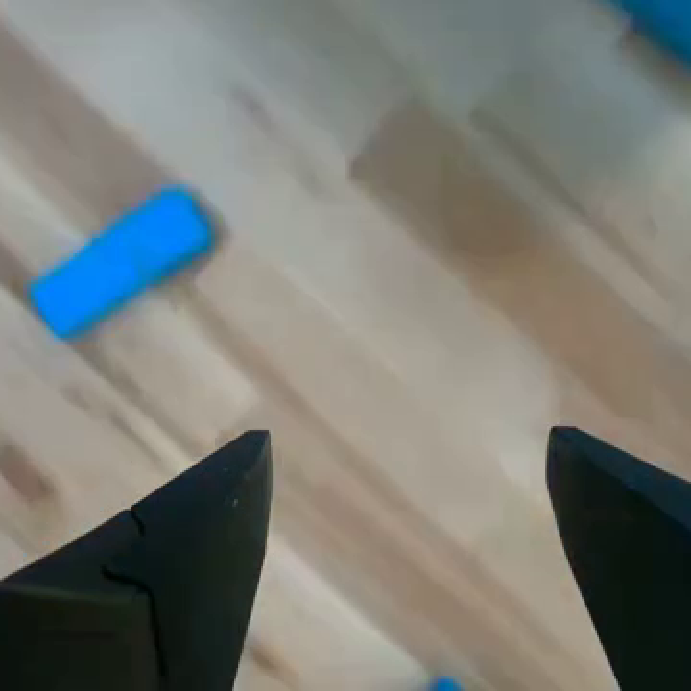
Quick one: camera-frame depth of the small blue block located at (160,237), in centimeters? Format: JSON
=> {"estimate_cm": 23.9}
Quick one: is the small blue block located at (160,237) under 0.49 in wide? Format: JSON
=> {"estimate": false}
